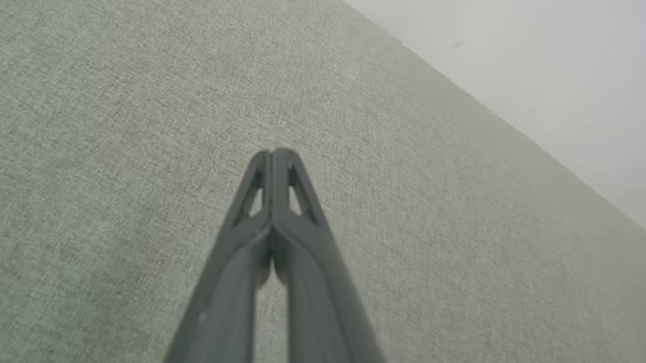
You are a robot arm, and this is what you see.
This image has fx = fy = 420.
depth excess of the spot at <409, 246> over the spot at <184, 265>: 83 millimetres
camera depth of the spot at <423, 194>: 277 millimetres
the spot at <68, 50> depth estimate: 170 millimetres
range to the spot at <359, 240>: 221 millimetres
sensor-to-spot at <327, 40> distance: 324 millimetres
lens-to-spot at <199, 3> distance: 244 millimetres
